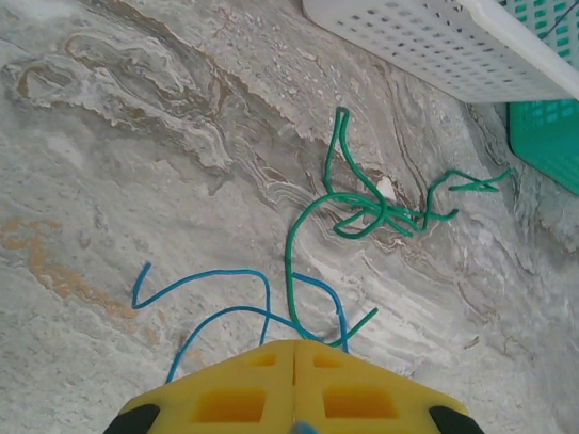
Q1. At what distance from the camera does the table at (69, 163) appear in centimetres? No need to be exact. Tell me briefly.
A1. Roughly 17 centimeters.

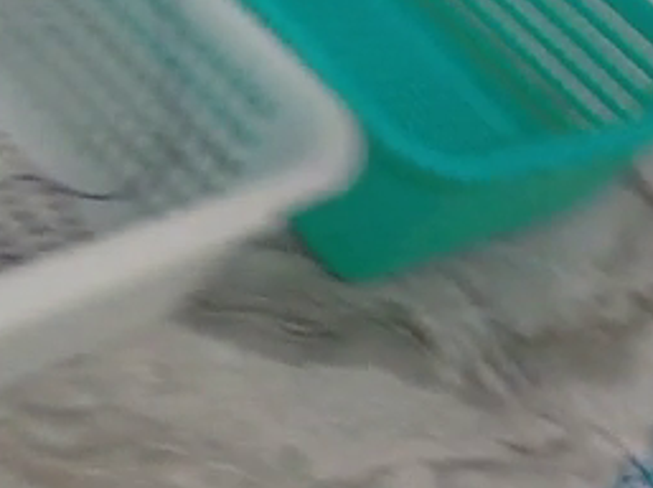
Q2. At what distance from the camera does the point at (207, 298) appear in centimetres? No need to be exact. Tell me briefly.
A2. Roughly 43 centimeters.

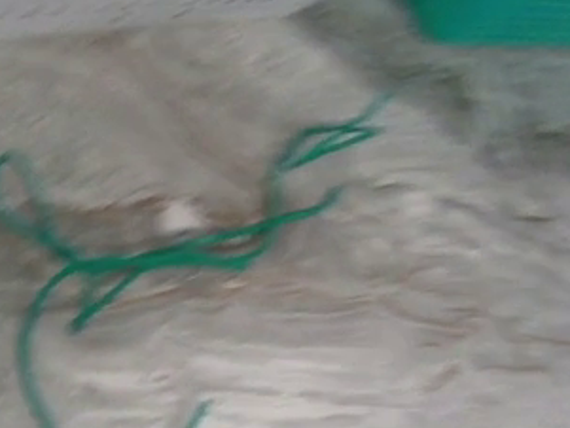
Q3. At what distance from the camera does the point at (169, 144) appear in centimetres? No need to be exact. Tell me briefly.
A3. Roughly 34 centimeters.

